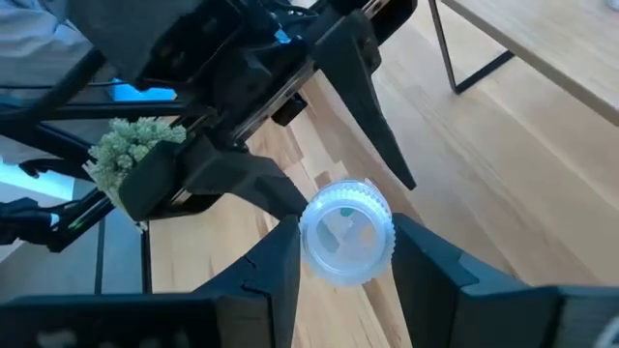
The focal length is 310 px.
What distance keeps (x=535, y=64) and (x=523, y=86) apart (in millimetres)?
165

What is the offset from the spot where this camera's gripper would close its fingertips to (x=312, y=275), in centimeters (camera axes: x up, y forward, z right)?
(-9.8, 25.2, -1.5)

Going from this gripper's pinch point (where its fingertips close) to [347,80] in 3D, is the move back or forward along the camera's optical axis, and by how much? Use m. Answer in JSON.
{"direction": "forward", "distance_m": 0.041}

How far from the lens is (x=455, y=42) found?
15.39 inches

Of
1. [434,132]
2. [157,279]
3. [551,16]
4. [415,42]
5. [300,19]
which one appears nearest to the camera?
[300,19]

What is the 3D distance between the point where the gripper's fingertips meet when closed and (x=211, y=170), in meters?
0.079

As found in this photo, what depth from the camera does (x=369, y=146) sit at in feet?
1.293

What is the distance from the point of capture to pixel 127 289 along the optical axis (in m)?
1.776

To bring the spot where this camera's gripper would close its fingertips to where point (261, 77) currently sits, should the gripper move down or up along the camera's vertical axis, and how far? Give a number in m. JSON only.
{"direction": "up", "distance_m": 0.064}

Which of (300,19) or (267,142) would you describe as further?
(267,142)

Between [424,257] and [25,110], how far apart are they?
57.6 cm

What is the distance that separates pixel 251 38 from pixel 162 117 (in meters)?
0.427

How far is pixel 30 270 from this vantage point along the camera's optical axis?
7.975 feet

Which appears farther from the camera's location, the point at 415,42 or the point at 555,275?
the point at 415,42

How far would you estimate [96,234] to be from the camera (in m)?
2.167

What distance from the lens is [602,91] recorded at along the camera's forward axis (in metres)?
0.160

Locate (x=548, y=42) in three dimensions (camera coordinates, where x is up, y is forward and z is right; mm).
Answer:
(79, 184, 138)

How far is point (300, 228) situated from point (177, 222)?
47.7cm

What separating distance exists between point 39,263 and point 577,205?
3279 mm

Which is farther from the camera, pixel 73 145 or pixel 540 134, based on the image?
pixel 73 145

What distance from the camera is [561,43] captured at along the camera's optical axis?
179 millimetres

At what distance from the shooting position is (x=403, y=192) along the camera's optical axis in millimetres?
347

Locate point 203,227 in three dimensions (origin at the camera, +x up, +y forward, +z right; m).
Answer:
(-0.082, 0.484, -0.175)

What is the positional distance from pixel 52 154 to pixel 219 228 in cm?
30.3

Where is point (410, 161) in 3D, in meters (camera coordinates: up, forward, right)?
(0.014, 0.358, 0.108)

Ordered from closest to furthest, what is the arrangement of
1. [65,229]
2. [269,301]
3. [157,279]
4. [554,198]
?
[269,301] < [554,198] < [157,279] < [65,229]

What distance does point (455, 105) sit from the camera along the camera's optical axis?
358mm
